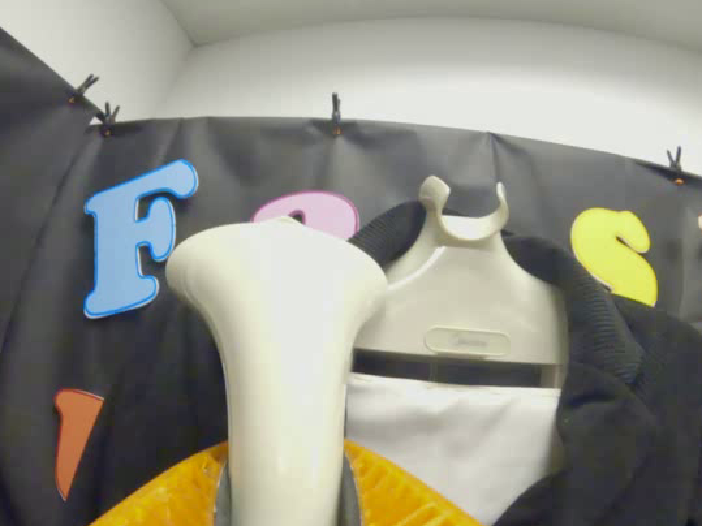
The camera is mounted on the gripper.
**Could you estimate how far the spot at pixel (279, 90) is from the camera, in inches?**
That's 57 inches.

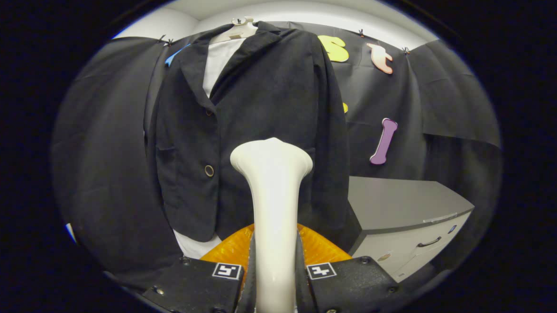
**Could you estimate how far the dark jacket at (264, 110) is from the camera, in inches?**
That's 9 inches.

